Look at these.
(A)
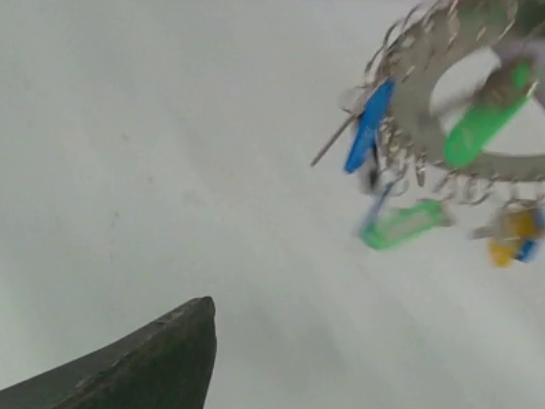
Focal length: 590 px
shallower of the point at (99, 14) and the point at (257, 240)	point at (257, 240)
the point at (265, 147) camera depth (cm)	59
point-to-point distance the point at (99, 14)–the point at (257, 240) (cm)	30
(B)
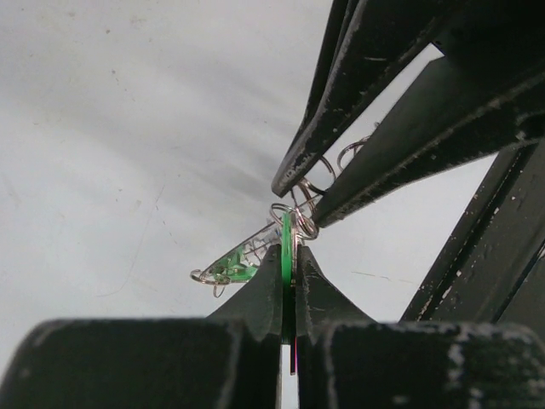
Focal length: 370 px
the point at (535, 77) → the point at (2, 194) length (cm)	57
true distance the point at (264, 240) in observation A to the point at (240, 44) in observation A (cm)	27
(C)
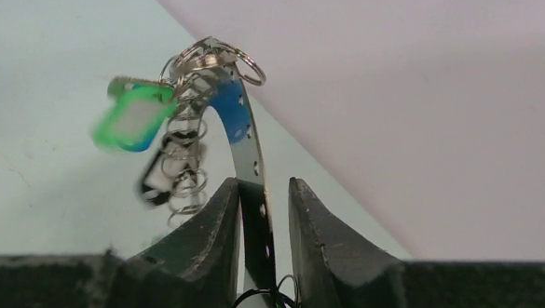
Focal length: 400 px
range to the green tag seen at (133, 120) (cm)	15
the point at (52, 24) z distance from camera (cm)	57
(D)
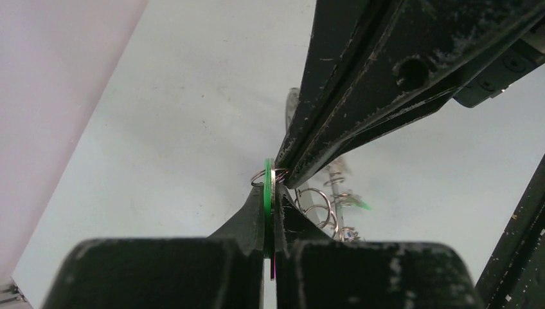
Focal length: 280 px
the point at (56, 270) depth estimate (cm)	54
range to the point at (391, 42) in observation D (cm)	7
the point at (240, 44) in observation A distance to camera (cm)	68
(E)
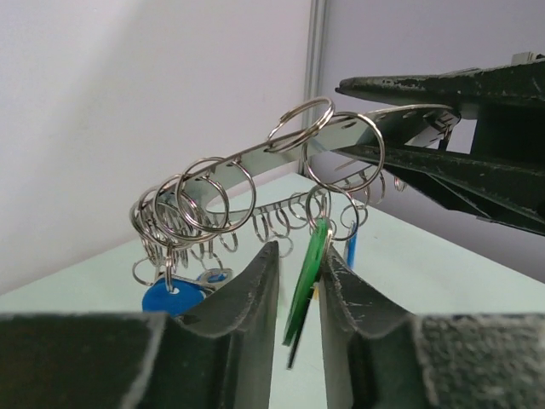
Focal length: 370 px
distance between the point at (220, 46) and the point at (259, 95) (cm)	15
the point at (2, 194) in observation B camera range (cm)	48
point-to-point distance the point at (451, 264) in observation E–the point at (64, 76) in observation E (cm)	72
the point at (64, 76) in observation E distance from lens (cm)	54
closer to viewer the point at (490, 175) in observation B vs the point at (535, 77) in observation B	point at (535, 77) in observation B
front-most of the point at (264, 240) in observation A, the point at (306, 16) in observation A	point at (264, 240) in observation A
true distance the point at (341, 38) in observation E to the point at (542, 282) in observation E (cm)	68
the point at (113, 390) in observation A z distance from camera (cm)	10
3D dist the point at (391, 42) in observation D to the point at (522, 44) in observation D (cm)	5
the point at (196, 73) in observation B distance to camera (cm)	42
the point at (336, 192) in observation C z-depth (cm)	67
